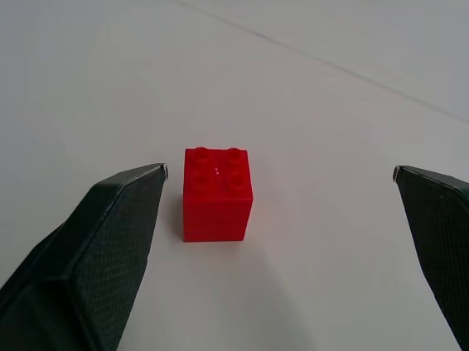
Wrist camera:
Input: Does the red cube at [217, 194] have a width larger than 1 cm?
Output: yes
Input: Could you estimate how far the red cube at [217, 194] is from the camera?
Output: 5.6 in
